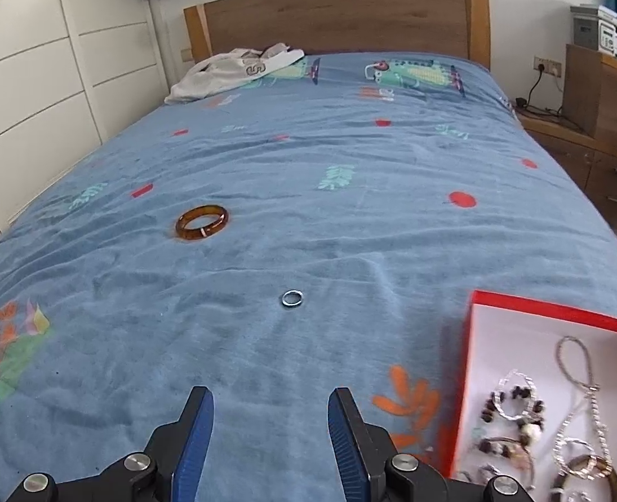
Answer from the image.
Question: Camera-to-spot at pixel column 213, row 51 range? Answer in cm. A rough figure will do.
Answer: 167 centimetres

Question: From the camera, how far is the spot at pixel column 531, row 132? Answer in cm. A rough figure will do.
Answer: 124 centimetres

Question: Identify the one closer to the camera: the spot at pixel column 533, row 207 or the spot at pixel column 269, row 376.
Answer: the spot at pixel column 269, row 376

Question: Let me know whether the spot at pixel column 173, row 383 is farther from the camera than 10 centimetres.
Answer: yes

